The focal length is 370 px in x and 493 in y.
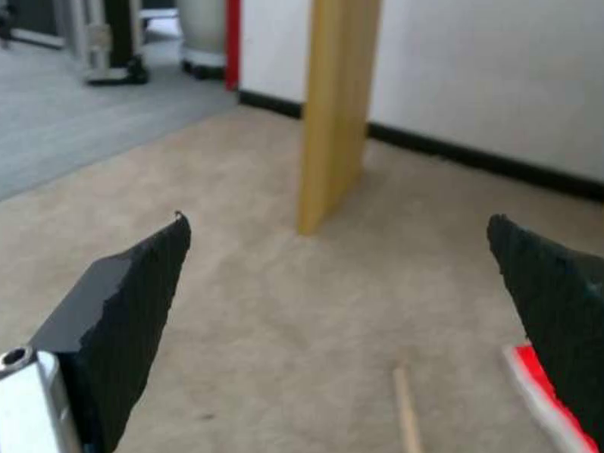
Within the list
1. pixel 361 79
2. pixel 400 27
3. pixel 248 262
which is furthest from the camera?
pixel 400 27

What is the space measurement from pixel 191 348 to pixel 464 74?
996 millimetres

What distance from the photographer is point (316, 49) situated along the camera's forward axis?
2.100 feet

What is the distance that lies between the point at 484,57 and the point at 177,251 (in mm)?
1172

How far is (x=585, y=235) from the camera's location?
2.864ft

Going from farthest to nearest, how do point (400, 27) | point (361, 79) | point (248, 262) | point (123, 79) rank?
point (123, 79), point (400, 27), point (361, 79), point (248, 262)

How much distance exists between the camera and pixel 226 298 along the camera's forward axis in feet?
1.93

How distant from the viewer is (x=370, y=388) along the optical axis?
0.48 meters

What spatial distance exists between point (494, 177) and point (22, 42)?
84.57 inches

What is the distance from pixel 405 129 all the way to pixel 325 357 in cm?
85.5

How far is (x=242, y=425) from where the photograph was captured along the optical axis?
425mm

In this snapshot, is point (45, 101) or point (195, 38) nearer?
point (45, 101)

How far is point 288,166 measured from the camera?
1025 millimetres

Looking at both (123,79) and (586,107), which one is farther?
(123,79)

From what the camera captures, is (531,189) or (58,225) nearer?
(58,225)

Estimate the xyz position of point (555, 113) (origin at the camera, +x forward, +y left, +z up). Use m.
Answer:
(1.031, -0.723, 0.243)

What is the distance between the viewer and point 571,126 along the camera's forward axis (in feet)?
3.36

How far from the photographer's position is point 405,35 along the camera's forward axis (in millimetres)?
1146

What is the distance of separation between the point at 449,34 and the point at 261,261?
32.23 inches

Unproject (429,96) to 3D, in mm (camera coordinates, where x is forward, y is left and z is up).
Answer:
(1162, -405, 310)

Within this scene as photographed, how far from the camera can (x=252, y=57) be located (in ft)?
4.54

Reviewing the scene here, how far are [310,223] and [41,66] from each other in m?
1.47

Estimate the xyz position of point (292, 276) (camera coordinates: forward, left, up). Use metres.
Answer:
(0.648, 0.015, -0.064)
